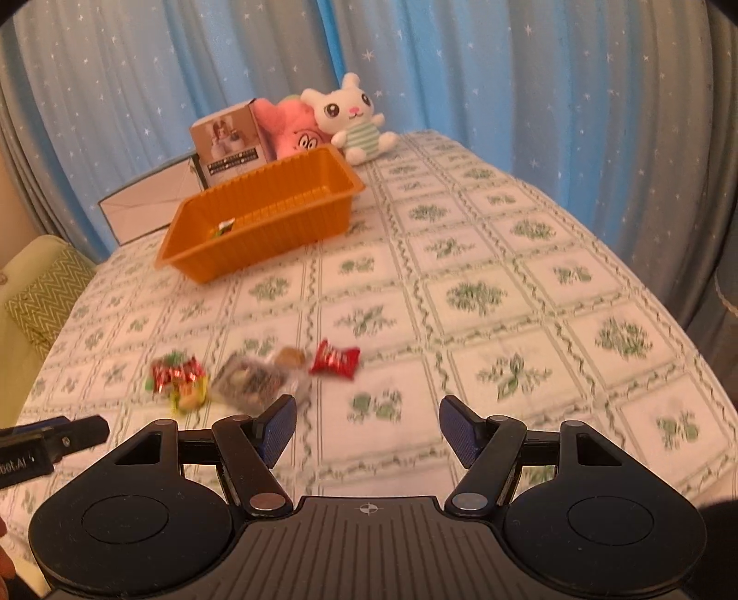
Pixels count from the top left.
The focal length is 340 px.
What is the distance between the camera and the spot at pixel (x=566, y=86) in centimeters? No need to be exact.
61 centimeters.
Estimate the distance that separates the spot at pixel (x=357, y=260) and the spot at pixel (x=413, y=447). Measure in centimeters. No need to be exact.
23 centimeters.
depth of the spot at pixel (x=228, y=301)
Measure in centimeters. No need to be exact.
38 centimeters.
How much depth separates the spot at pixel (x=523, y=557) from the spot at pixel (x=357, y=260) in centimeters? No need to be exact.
34 centimeters.
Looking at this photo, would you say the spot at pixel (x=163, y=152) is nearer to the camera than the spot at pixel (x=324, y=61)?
No.
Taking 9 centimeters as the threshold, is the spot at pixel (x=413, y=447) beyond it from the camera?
Yes.
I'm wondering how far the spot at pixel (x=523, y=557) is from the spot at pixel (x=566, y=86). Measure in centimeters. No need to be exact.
96 centimeters.
